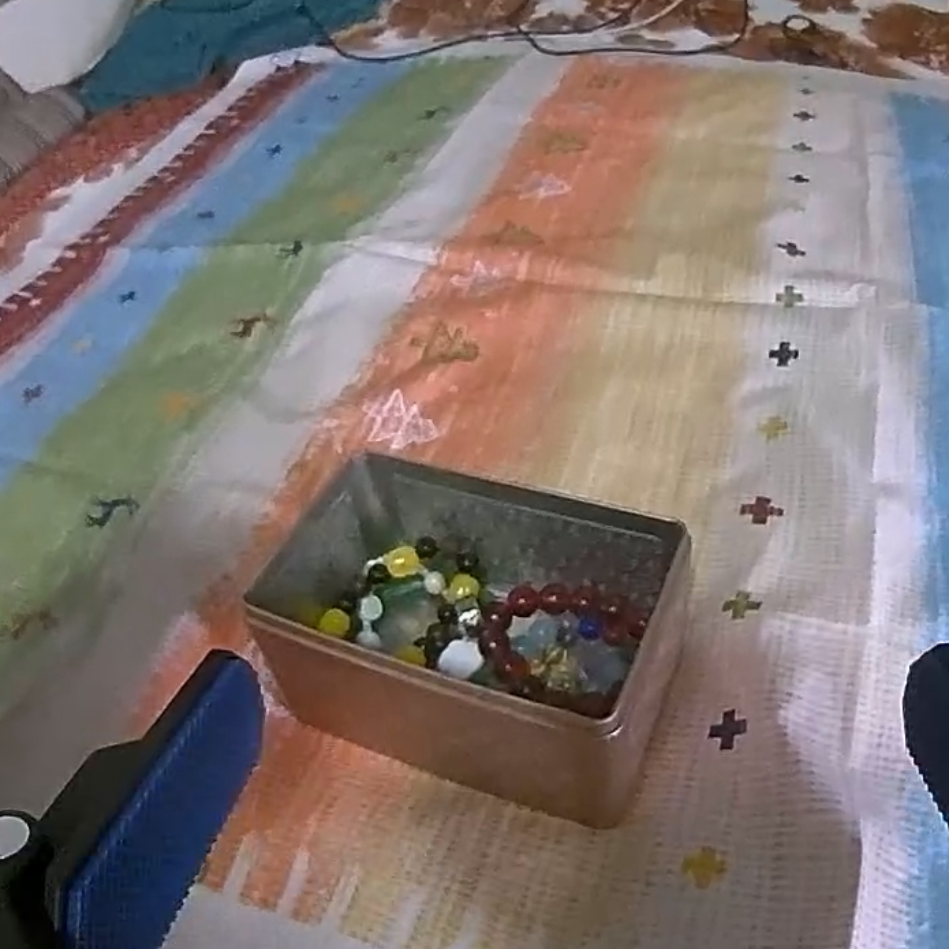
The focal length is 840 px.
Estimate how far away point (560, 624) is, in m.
0.333
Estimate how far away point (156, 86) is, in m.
0.857
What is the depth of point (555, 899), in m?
0.251
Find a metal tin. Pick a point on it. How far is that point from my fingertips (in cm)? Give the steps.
Where the fingertips would meet: at (604, 669), depth ≈ 12.9 cm
Metal tin: at (542, 755), depth ≈ 25.2 cm
Forward = object depth - fingertip depth = 25.2 - 12.9 = 12.3 cm
Right of the fingertips ≈ -1.8 cm
Down from the fingertips ≈ 6.4 cm
Straight-line distance = √(forward² + right² + down²) = √(12.3² + (-1.8)² + 6.4²) = 14.0 cm
